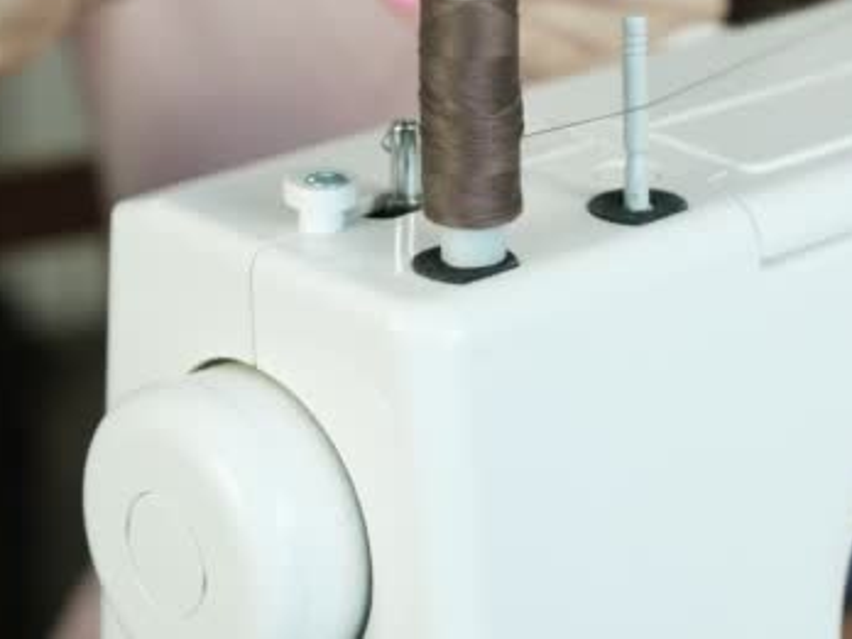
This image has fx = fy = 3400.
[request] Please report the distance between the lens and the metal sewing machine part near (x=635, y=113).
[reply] around 0.743 m
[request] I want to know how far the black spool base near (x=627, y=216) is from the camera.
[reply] around 0.736 m
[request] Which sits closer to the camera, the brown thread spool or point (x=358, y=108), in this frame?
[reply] the brown thread spool
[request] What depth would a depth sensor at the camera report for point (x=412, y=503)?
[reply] around 0.702 m
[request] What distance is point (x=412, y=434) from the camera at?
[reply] around 0.694 m
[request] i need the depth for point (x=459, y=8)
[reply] around 0.674 m
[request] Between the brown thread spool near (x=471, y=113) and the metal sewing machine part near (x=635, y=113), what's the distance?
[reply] around 0.068 m
